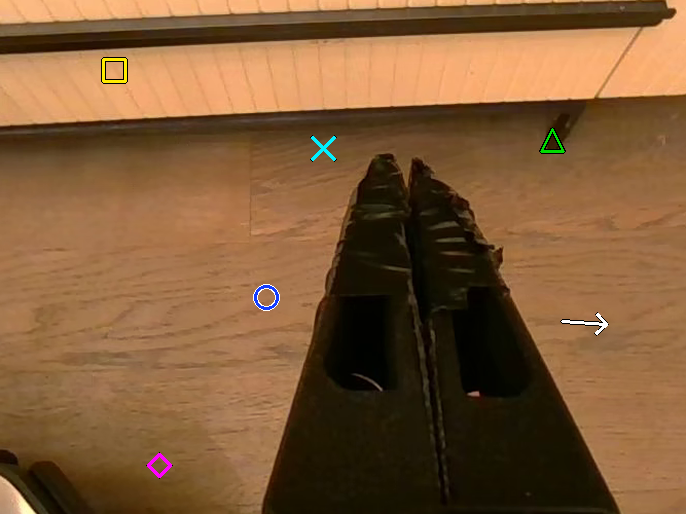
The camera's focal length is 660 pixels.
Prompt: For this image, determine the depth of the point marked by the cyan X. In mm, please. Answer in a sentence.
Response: From the viewpoint of this photo, the point marked by the cyan X is 720 millimetres away.

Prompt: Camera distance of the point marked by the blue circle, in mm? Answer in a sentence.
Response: In this image, the depth of the point marked by the blue circle is roughly 676 millimetres.

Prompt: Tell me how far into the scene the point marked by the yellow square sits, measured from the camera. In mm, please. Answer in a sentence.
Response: Looking through the camera, the point marked by the yellow square is about 537 millimetres away.

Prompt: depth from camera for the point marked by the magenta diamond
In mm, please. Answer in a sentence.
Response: Along the camera's viewing axis, the point marked by the magenta diamond is 633 millimetres out.

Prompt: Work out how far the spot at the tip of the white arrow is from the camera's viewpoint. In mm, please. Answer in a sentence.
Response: In camera coordinates, the spot at the tip of the white arrow has a depth of 656 millimetres.

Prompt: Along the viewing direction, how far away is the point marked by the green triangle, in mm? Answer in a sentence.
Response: The image puts the point marked by the green triangle at a depth of 694 millimetres.

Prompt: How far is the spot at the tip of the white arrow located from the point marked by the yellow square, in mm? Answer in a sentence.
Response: In the real scene, the spot at the tip of the white arrow and the point marked by the yellow square are separated by 510 millimetres, point to point.

